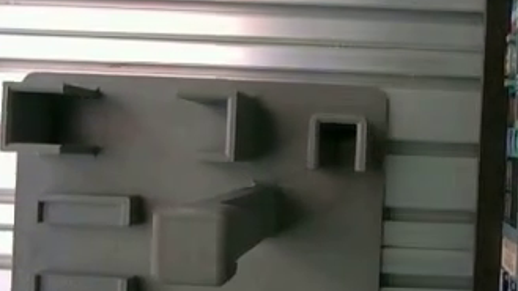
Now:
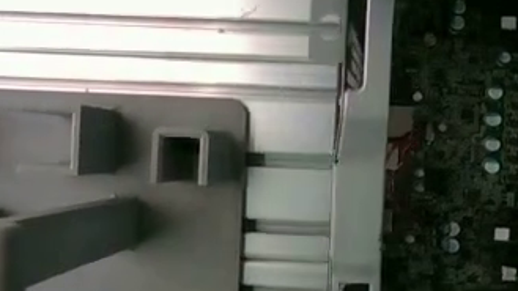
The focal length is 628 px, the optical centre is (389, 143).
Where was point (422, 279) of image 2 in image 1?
out of view
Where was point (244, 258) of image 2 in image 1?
[384, 246]
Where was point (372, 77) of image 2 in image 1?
out of view
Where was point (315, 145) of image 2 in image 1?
[453, 133]
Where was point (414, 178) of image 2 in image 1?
out of view
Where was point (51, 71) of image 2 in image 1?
[186, 58]
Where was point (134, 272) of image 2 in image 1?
[274, 261]
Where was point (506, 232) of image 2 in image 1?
out of view
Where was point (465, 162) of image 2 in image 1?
out of view
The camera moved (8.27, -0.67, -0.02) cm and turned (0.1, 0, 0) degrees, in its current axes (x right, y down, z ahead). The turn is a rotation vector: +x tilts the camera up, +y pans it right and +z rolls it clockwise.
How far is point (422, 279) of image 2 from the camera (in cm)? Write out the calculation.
In image 1: out of view, so can't triangulate
Depth by eye ≈ 35.4 cm
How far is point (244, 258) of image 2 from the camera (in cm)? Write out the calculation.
In image 1: (384, 246)
Lens distortion: small
With the camera's turn undone = (384, 246) rotated by (-0.1, 0, 0) degrees = (384, 247)
Shift in x = 384 - 244 = 140 px
Pixels from centre = 384 - 389 = -5 px
Depth = (focal length * move right - pixels from centre * move ahead) / shift = (628 * 8.27 - (-5) * (-0.02)) / 140 = (5193.56 - 0.1) / 140 = 5193.46 / 140 = 37.1 cm
